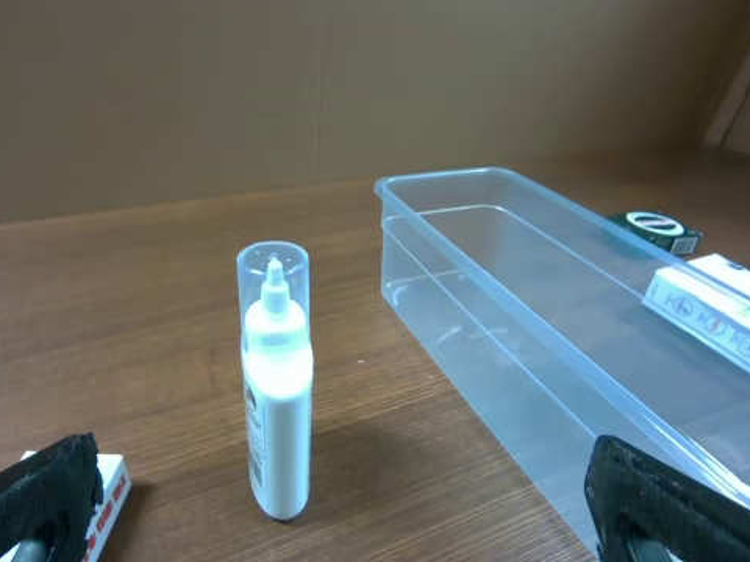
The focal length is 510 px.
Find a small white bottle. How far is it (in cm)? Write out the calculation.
Location: (277, 356)
Opposite edges: (244, 382), (311, 380)
Span in pixels = √((311 − 244)² + (382 − 380)²) = 67 px
True span ≈ 2.8 cm
Depth = focal length × true span ÷ span in pixels = 510 × 2.8 ÷ 67 = 21.3 cm
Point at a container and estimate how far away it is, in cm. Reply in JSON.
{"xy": [517, 275], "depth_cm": 43.7}
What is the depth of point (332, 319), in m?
0.406
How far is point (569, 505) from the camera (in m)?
0.262
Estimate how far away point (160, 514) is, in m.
0.258
